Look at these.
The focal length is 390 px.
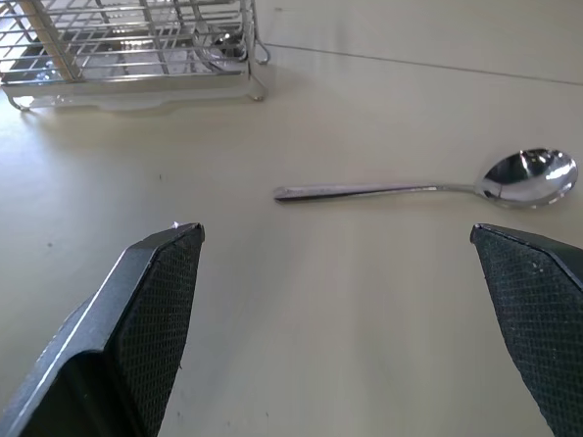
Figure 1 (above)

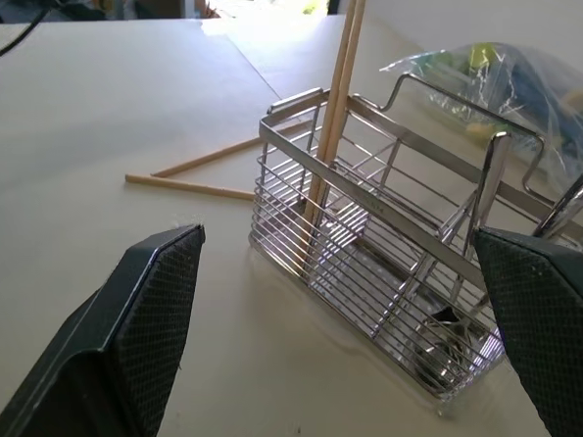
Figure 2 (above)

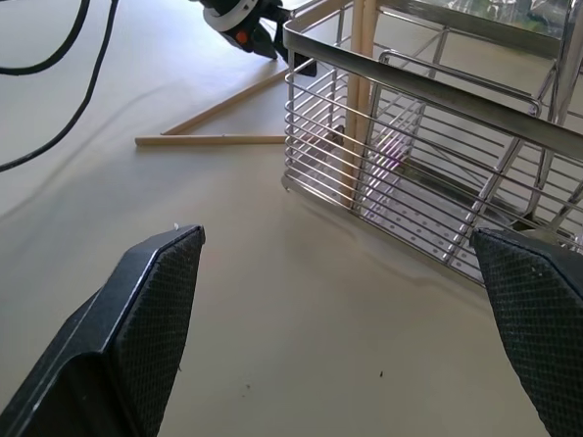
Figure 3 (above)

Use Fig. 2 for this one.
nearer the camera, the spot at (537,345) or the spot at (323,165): the spot at (537,345)
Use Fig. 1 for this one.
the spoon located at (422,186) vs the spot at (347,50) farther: the spot at (347,50)
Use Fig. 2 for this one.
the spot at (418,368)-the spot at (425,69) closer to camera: the spot at (418,368)
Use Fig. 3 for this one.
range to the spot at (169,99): 16 inches
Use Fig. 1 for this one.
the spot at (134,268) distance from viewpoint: 3 inches
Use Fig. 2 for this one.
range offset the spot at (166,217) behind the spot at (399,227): 6 inches
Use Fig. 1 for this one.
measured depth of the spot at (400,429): 6 inches
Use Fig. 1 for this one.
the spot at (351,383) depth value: 7 inches
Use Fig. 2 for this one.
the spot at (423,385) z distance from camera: 11 inches
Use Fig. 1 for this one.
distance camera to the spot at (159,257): 3 inches
